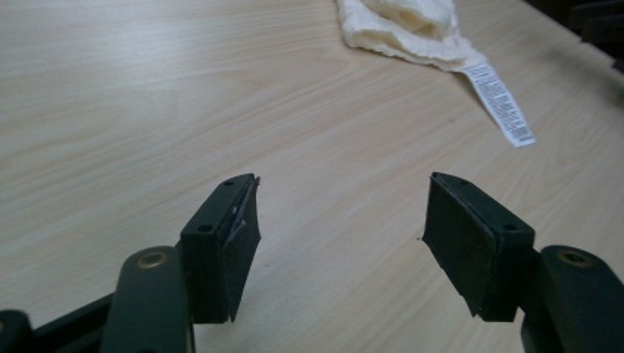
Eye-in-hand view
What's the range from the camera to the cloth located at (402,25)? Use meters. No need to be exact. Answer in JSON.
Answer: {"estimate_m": 0.30}
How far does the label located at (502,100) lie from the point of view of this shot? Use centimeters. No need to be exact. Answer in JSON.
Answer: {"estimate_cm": 30}
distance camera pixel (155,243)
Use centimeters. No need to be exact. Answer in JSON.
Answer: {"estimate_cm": 14}
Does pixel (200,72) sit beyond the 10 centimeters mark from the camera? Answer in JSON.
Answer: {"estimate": true}
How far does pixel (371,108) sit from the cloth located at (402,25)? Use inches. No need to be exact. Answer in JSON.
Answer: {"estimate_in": 5}
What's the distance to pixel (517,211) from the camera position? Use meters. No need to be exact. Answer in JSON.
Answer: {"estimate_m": 0.22}
